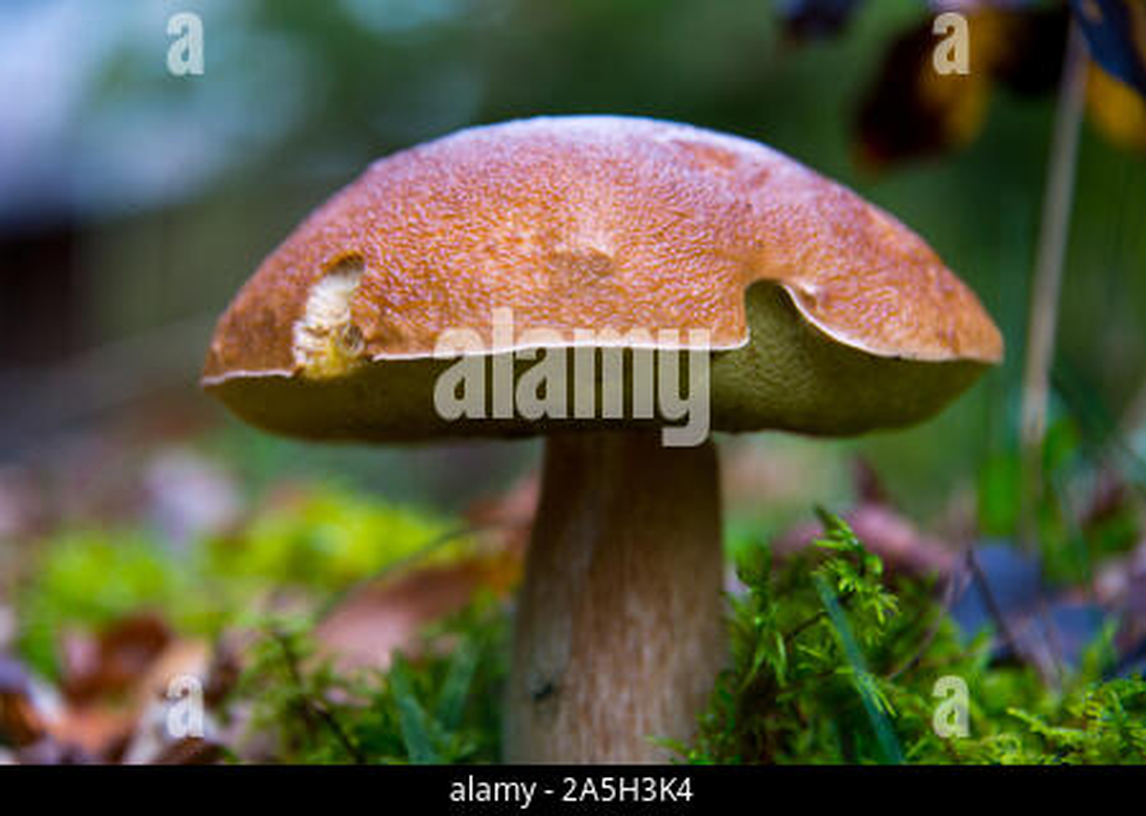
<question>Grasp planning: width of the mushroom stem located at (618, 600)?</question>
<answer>It's about 1.3 inches across.</answer>
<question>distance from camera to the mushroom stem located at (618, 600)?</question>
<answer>Close to 7.9 inches.</answer>
